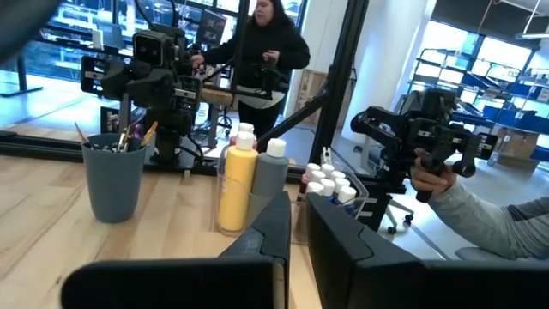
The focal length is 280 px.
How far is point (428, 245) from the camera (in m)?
2.168
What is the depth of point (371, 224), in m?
0.788
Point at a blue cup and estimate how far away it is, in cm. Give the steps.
Location: (111, 185)
Edge pixels: (99, 220), (118, 134)
Apparent size = sqrt((118 - 99)**2 + (220 - 134)**2) = 88 px
Real size ~ 13.7 cm
Distance = focal length * real size / apparent size = 280 * 13.7 / 88 = 43.6 cm
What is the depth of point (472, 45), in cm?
456.6
